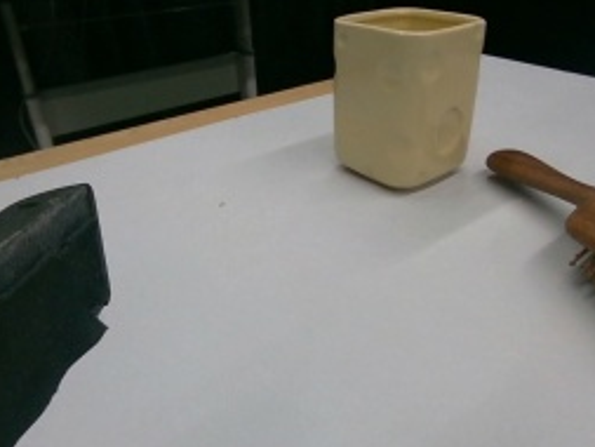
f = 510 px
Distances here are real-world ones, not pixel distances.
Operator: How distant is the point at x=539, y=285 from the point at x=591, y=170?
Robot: Around 17.3 centimetres
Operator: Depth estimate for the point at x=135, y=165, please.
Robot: Around 41.7 centimetres
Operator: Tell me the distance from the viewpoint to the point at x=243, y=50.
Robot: Around 187.4 centimetres
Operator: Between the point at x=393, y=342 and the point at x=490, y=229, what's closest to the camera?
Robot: The point at x=393, y=342
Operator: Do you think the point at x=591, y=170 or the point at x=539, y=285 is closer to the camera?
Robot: The point at x=539, y=285
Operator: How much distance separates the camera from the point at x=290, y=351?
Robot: Around 22.9 centimetres
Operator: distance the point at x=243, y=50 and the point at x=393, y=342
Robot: Around 179.7 centimetres
